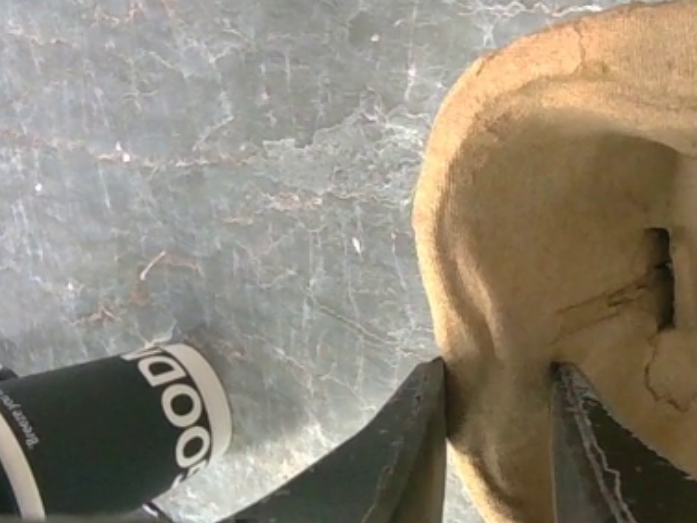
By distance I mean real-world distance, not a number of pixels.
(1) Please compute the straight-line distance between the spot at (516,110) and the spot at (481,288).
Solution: Straight line: 31 mm.
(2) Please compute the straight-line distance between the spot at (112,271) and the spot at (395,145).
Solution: Straight line: 236 mm.
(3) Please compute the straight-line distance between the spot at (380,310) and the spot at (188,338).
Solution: Straight line: 147 mm.
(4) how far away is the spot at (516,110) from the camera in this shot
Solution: I'd estimate 124 mm.
